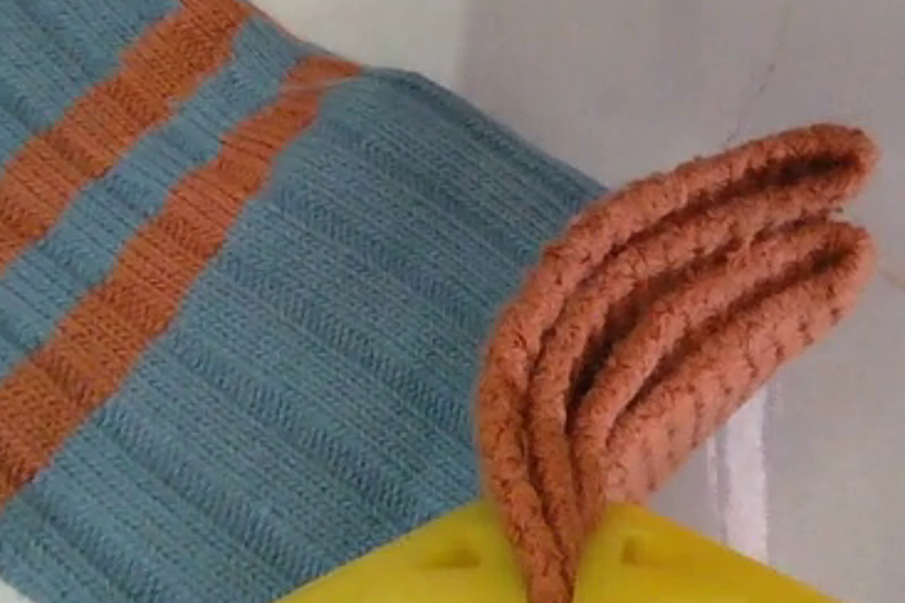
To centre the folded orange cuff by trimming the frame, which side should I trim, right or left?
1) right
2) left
2) left
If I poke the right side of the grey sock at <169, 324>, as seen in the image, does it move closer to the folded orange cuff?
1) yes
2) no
2) no
